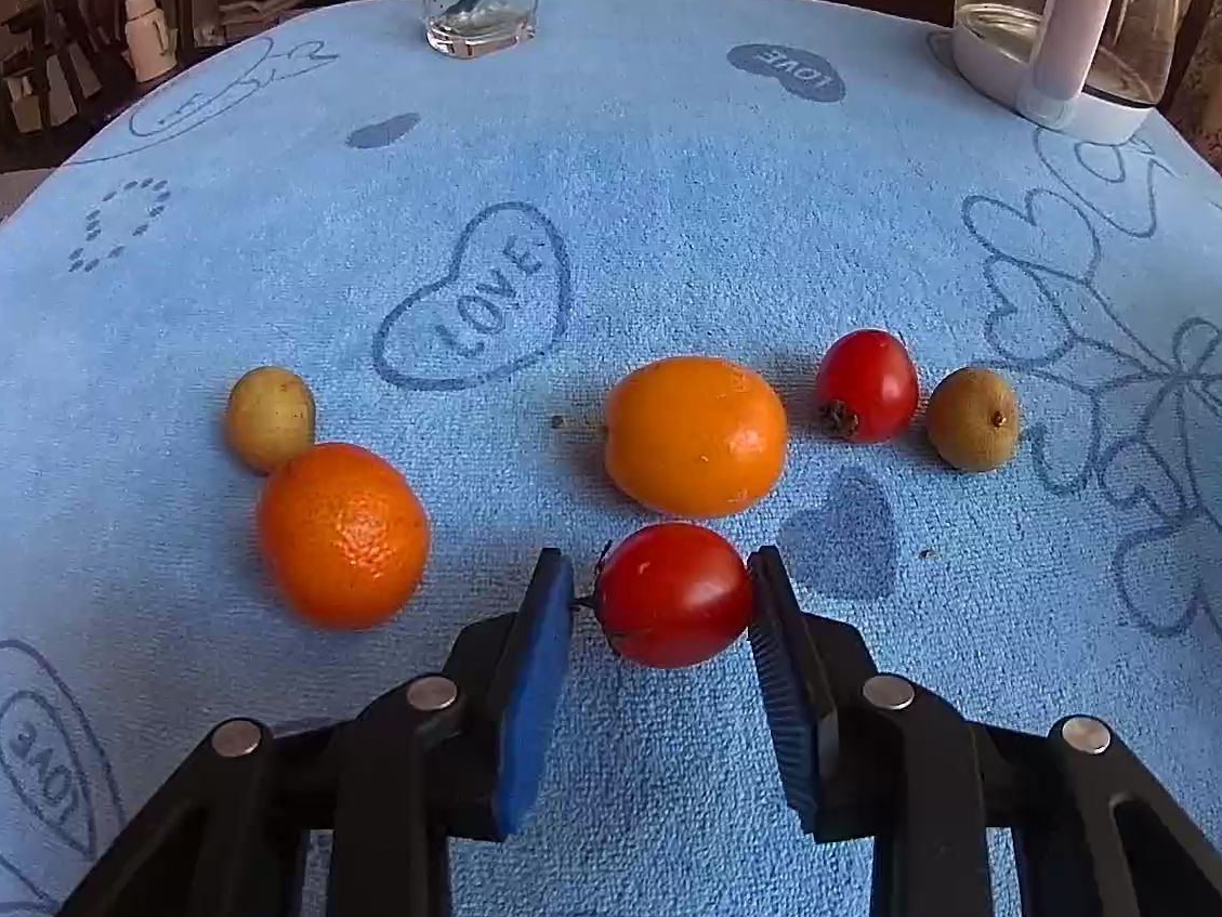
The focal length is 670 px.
Estimate the true distance between the orange at (343, 534) and the small yellow fruit at (272, 411).
Roughly 5.2 cm.
How far into the scene is the orange at (343, 534), counting from the camera?
It's roughly 11.4 cm from the lens.
How wide does the red tomato at (674, 588) measure?
About 2.7 cm, judging by the image.
